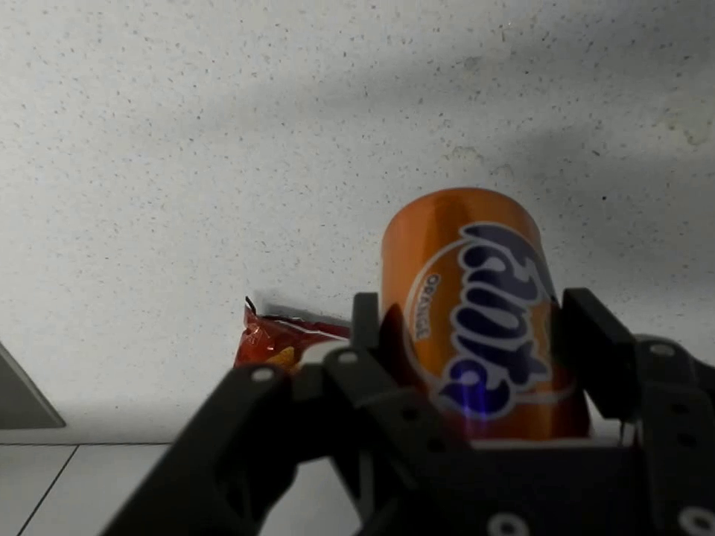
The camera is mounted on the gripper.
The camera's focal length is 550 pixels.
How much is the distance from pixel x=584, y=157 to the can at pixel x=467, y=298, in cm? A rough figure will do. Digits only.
27

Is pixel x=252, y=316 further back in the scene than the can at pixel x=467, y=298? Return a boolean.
true

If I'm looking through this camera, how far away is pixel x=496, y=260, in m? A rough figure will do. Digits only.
0.14

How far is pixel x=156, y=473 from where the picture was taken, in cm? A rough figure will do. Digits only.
9

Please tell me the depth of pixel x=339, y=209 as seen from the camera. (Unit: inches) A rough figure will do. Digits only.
16

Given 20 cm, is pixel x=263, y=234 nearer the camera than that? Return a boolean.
false

